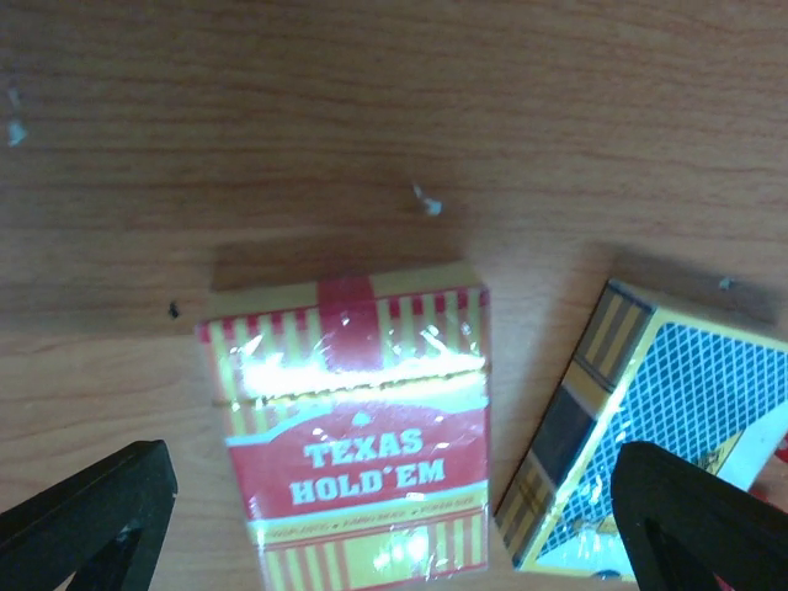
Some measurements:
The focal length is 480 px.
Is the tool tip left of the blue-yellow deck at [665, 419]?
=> yes
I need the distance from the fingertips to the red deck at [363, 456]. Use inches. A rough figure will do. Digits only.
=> 1
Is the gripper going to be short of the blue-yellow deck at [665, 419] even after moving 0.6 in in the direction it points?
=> yes
